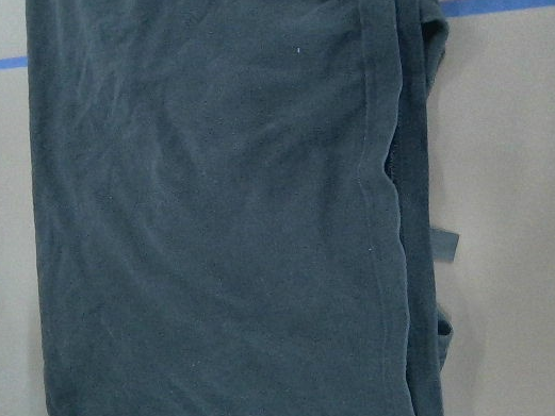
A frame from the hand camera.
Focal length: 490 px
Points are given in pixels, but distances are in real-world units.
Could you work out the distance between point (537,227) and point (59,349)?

About 400 mm apart.

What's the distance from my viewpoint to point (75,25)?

It's 419 mm away.

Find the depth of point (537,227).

Roughly 273 mm from the viewpoint.

